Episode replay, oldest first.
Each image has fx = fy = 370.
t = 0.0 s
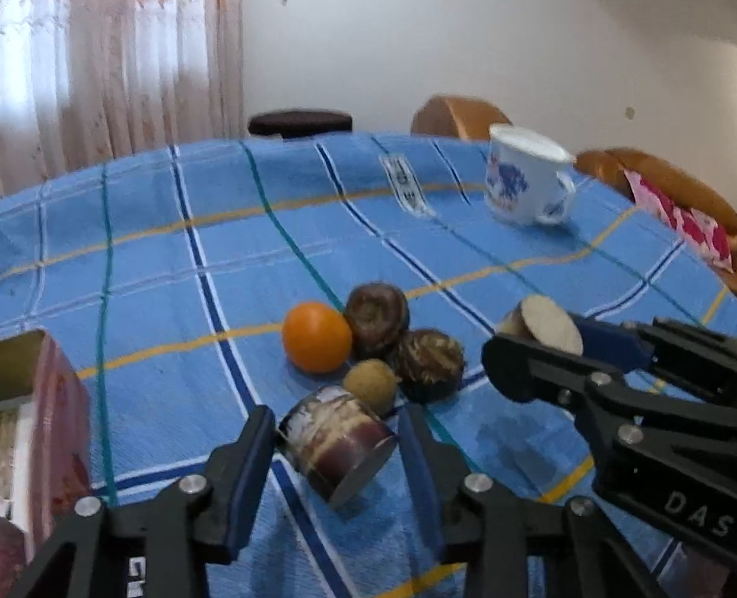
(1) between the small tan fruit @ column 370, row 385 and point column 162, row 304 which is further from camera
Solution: point column 162, row 304
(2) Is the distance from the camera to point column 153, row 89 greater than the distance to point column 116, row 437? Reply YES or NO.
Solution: YES
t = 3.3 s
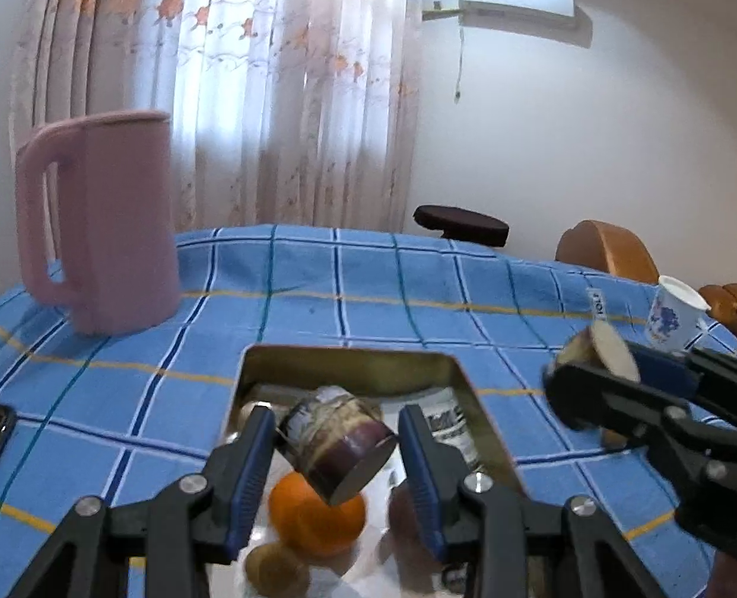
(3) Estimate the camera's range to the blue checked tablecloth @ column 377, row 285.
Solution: 17 in
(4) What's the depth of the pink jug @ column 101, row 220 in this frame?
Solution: 10 in
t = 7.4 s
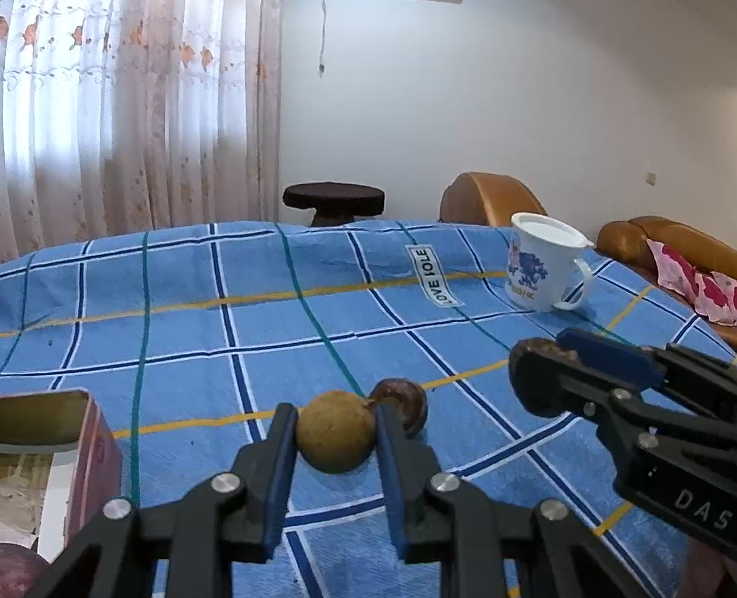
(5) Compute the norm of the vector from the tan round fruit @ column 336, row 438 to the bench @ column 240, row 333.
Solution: 9 in
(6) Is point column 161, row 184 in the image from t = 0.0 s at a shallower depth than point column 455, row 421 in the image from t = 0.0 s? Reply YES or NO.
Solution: NO
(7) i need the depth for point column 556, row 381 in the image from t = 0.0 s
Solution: 4 in
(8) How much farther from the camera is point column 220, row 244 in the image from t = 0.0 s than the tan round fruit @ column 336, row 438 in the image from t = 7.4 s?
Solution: 7 in
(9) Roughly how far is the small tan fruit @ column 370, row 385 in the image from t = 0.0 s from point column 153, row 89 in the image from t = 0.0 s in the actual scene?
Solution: 69 in
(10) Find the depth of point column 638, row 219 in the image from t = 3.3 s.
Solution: 80 in
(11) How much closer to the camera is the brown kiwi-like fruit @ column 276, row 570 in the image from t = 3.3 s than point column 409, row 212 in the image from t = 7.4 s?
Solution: 94 in
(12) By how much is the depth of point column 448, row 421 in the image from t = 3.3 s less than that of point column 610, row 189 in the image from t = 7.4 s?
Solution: 77 in
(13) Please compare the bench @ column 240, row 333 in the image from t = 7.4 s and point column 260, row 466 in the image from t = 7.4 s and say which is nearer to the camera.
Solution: point column 260, row 466 in the image from t = 7.4 s
